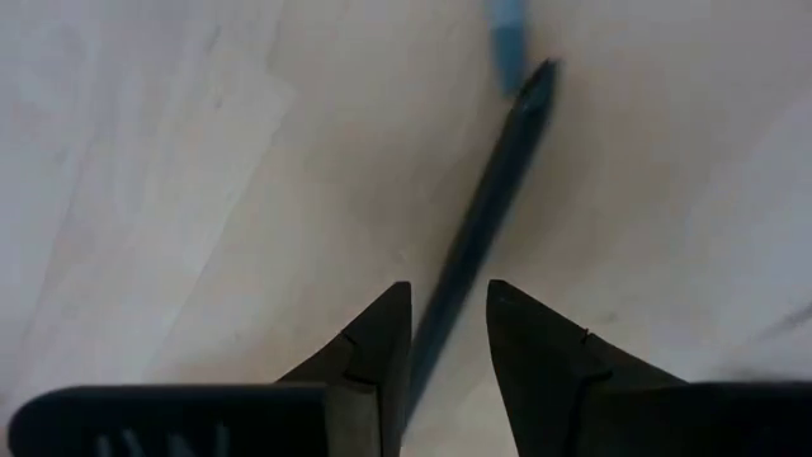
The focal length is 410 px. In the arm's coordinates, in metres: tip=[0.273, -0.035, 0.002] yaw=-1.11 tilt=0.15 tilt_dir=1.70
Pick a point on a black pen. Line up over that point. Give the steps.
Black pen: pixel (489, 191)
Where the gripper would land: (452, 269)
Gap right in the image ~ 0.011 m
Gap up in the image ~ 0.026 m
Image right, in the arm's axes = (cos(yaw), sin(yaw)) = (cos(-1.11), sin(-1.11)) = (0.445, -0.896)
Image up, in the arm's axes = (-sin(yaw), cos(yaw)) = (0.896, 0.445)
Move = gap right * image right + gap up * image up = 0.011 * (0.445, -0.896) + 0.026 * (0.896, 0.445) = (0.028, 0.002) m
Goal = tip + move = (0.273, -0.035) + (0.028, 0.002) = (0.301, -0.033) m
Distance to move = sqrt(0.028**2 + 0.002**2) = 0.028 m
Lined up before moving (within 0.02 m)? 0.028 >= 0.02, so no
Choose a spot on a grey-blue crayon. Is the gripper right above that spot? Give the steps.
Grey-blue crayon: pixel (506, 39)
Where the gripper would land: (452, 269)
Gap right in the image ~ 0.013 m
Gap up in the image ~ 0.067 m
Image right, in the arm's axes = (cos(yaw), sin(yaw)) = (cos(-1.11), sin(-1.11)) = (0.445, -0.896)
Image up, in the arm's axes = (-sin(yaw), cos(yaw)) = (0.896, 0.445)
Move = gap right * image right + gap up * image up = 0.013 * (0.445, -0.896) + 0.067 * (0.896, 0.445) = (0.066, 0.018) m
Goal = tip + move = (0.273, -0.035) + (0.066, 0.018) = (0.339, -0.017) m
Distance to move = sqrt(0.066**2 + 0.018**2) = 0.068 m
Lined up (within 0.02 m)? 0.068 >= 0.02, so no
